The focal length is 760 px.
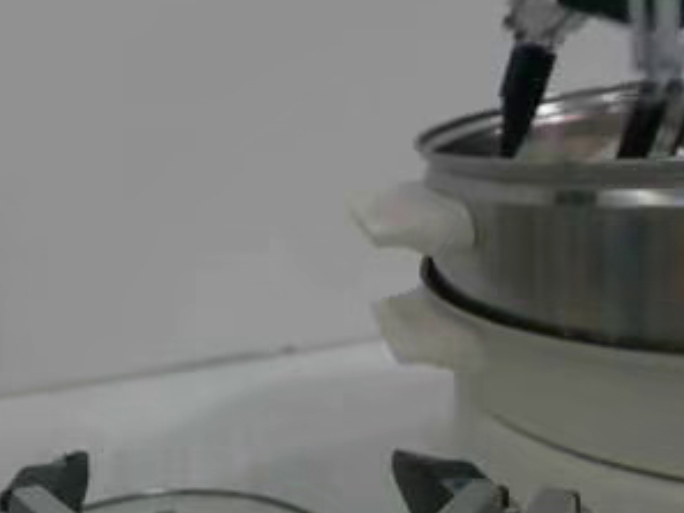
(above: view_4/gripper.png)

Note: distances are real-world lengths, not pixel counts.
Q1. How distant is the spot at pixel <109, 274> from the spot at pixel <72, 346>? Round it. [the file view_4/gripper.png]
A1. The estimated distance from the spot at pixel <109, 274> to the spot at pixel <72, 346> is 0.08 m.

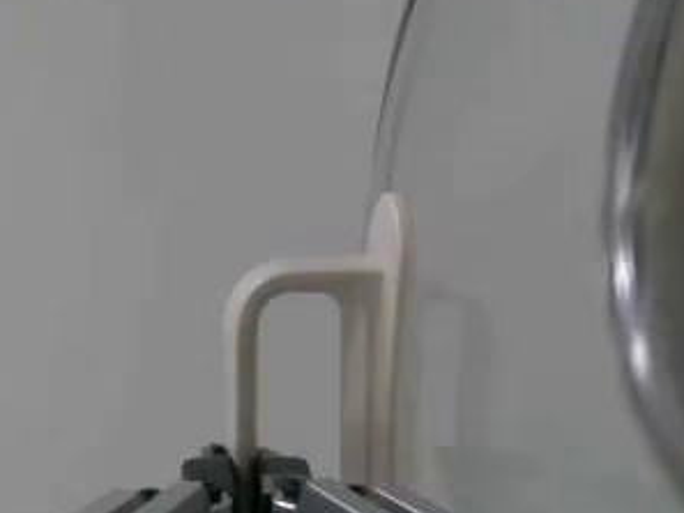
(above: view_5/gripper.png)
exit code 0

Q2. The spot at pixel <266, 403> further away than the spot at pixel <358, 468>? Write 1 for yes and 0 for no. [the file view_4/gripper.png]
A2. 1

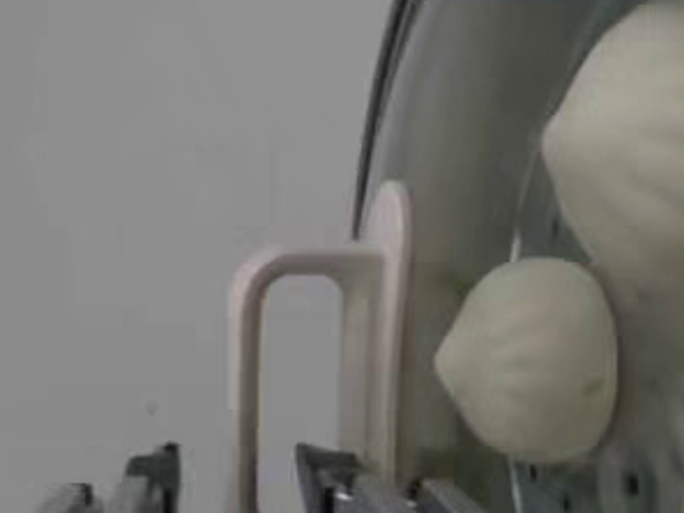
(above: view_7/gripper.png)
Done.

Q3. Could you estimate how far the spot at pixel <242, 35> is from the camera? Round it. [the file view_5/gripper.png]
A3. Along the camera's viewing axis, the spot at pixel <242, 35> is 0.53 m out.

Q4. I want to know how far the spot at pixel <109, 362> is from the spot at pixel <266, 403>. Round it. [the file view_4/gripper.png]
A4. The 3D distance between the spot at pixel <109, 362> and the spot at pixel <266, 403> comes to 0.18 m.

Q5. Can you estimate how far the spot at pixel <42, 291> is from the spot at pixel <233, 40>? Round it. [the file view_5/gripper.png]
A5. The 3D distance between the spot at pixel <233, 40> and the spot at pixel <42, 291> comes to 0.22 m.

